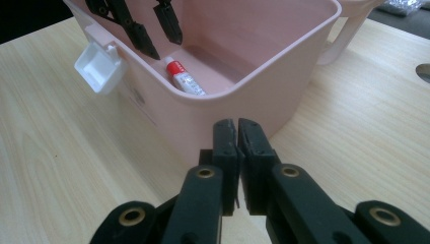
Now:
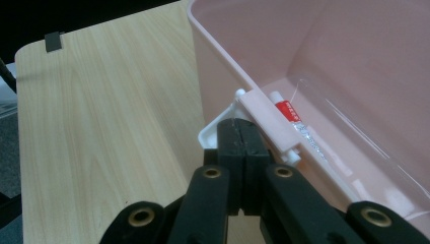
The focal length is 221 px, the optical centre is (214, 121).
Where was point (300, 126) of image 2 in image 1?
[185, 74]
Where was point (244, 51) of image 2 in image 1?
hidden
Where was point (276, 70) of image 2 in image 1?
[170, 43]
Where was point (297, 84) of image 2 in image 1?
[191, 52]
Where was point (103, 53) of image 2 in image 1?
[27, 58]
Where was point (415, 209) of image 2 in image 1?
hidden
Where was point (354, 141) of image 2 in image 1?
[231, 80]
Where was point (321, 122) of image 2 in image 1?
[208, 73]
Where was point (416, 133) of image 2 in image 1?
[260, 60]
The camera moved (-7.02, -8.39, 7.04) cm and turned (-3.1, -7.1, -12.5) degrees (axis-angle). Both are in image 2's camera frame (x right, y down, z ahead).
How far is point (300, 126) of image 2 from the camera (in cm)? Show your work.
In image 1: (185, 74)
Lens distortion: small
With the camera's turn undone = (185, 74) rotated by (3.1, 7.1, 12.5) degrees = (224, 59)
Parallax in x = 224 - 300 = -76 px
Pixels from centre = 224 - 214 = 10 px
Depth = (focal length * move right - pixels from centre * move ahead) / parallax = (221 * (-7.02) - 10 * 7.04) / (-76) = (-1551.42 - 70.4) / (-76) = -1621.82 / (-76) = 21.3 cm
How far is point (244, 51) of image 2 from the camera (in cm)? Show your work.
In image 1: hidden, so can't triangulate
Depth by eye ~ 21.3 cm
